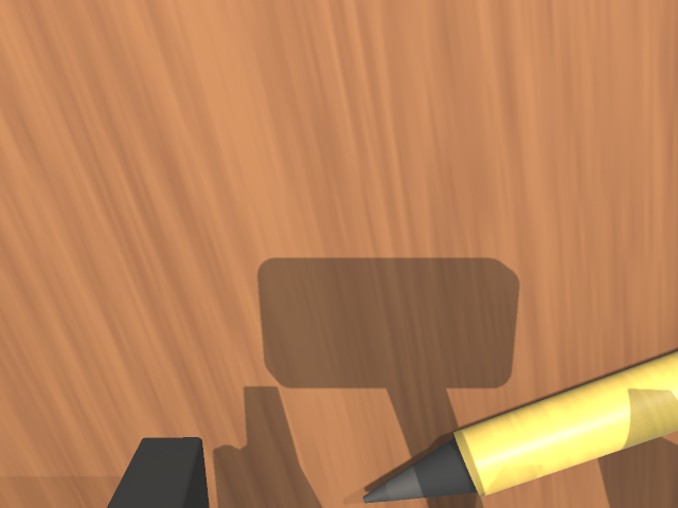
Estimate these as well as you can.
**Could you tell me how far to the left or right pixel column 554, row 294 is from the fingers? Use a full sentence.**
The off-center distance of pixel column 554, row 294 from the gripper centerline is 3.9 cm to the right.

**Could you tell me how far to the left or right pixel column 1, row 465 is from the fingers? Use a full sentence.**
The off-center distance of pixel column 1, row 465 from the gripper centerline is 12.8 cm to the left.

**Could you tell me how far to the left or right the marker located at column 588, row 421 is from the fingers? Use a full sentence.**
The off-center distance of the marker located at column 588, row 421 from the gripper centerline is 4.7 cm to the right.

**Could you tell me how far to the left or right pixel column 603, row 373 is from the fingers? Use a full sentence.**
The off-center distance of pixel column 603, row 373 from the gripper centerline is 5.8 cm to the right.

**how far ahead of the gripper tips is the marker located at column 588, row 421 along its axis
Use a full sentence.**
The remaining forward travel before the fingers are even with the marker located at column 588, row 421 is 4.7 cm.

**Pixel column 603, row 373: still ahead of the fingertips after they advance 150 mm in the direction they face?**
No

